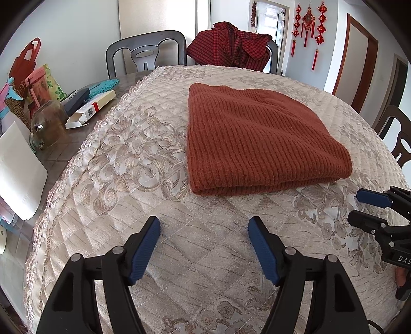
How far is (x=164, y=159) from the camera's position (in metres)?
0.160

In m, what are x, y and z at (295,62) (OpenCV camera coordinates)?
(1.677, -2.046, 1.943)

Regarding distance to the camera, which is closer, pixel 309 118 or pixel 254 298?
pixel 254 298

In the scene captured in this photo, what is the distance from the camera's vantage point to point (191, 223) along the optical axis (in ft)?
0.386

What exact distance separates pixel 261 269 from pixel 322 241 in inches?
2.60

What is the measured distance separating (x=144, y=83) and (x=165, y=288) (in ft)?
1.359

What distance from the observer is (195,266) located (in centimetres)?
9.6

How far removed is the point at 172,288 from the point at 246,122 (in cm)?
15.1

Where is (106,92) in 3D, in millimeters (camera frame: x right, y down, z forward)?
(-225, -195, 282)

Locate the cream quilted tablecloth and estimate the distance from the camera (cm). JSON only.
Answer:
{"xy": [128, 164], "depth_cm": 15.6}

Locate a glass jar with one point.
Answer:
(47,123)

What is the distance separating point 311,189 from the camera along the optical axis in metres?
0.135

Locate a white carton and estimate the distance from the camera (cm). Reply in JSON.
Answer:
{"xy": [90, 108], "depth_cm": 22.9}

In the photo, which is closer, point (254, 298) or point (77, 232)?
point (254, 298)

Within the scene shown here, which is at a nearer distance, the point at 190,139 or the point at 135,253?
the point at 135,253

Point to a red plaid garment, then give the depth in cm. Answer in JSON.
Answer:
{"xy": [229, 48], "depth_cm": 57.6}

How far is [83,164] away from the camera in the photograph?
156mm

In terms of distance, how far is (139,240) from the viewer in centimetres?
8.1

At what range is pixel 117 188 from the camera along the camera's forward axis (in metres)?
0.136

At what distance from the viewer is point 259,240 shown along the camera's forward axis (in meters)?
0.089

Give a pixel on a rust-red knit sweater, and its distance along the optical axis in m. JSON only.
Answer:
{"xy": [257, 138], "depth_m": 0.125}

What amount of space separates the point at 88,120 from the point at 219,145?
280 millimetres

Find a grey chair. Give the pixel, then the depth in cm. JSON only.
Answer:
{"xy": [147, 53], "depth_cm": 52.7}
